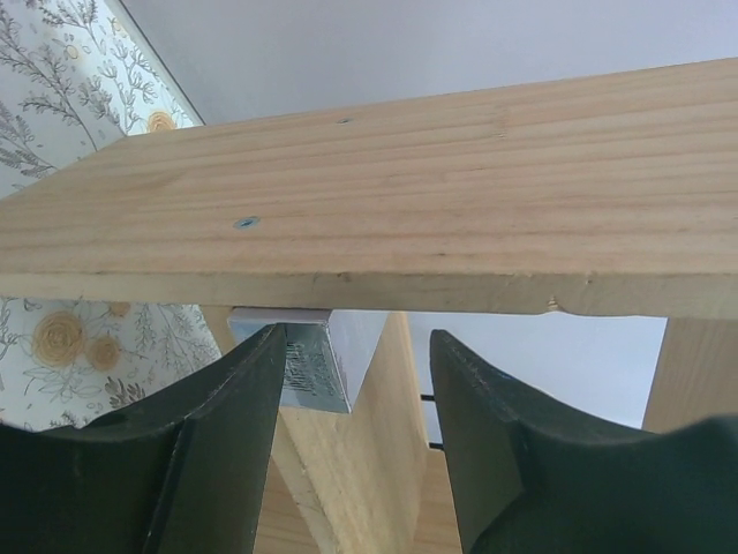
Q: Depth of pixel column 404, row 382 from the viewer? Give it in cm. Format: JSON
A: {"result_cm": 39.3}
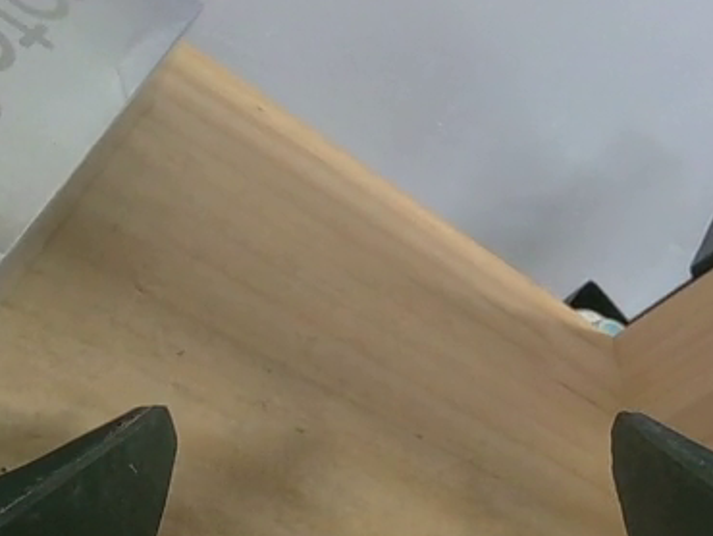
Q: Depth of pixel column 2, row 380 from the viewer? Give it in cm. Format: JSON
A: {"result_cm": 16.6}
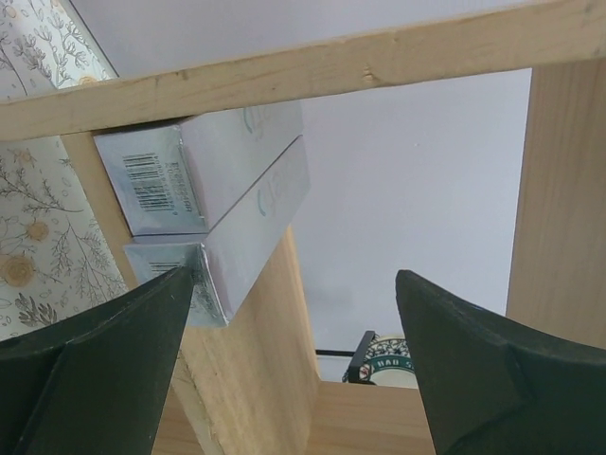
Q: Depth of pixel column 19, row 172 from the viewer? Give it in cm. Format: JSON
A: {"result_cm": 32.4}
